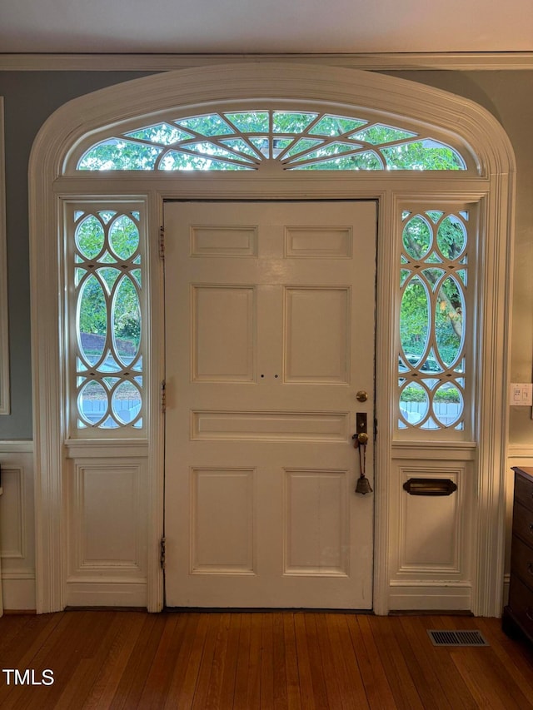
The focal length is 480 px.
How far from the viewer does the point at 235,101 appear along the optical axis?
2.43 m

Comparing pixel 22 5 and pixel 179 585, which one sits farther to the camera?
pixel 179 585

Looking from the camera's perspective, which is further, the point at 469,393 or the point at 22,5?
the point at 469,393

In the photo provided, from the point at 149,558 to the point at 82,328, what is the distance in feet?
4.08

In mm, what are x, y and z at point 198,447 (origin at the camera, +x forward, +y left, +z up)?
(2486, 351, -478)

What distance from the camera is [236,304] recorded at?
8.06ft

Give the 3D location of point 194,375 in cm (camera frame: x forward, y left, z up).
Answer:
(247, 37, -11)

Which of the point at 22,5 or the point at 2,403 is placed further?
the point at 2,403

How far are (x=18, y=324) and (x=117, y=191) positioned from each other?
0.84m

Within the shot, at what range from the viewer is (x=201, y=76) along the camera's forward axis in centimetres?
237

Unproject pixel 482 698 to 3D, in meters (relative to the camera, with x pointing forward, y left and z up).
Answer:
(1.91, -0.86, -1.37)

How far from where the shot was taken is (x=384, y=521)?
245 cm

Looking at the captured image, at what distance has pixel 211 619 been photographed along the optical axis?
2.42 m

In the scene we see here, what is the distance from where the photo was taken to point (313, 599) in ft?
8.15

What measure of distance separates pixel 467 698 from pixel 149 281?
229cm

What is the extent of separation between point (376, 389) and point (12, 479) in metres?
1.93

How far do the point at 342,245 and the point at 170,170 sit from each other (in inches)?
37.5

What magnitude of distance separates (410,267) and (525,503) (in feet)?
4.11

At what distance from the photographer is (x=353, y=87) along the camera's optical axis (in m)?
2.37

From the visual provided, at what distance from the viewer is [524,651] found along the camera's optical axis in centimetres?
219

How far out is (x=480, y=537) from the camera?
245 centimetres
